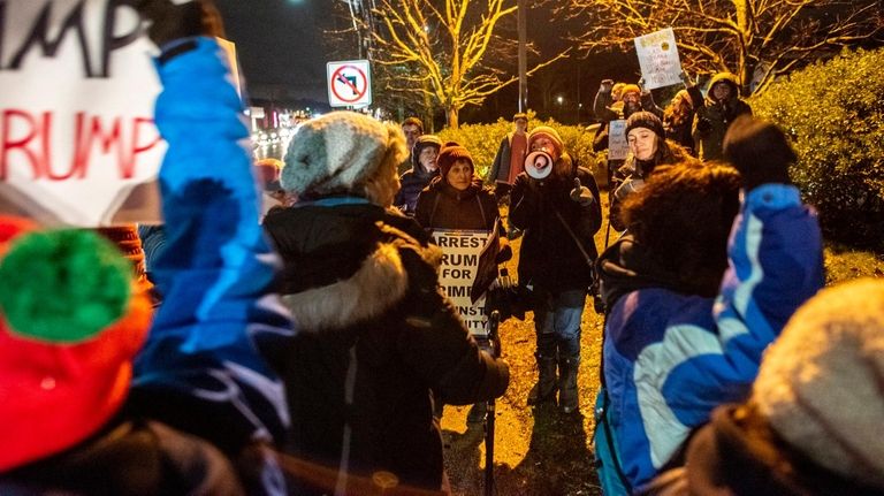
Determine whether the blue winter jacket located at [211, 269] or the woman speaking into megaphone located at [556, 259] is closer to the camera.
the blue winter jacket
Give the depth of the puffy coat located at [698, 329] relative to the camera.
1.73 meters
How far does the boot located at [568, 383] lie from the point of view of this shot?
4.04 meters
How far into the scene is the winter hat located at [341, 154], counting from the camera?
1.98 meters
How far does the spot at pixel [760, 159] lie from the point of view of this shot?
1.68 meters
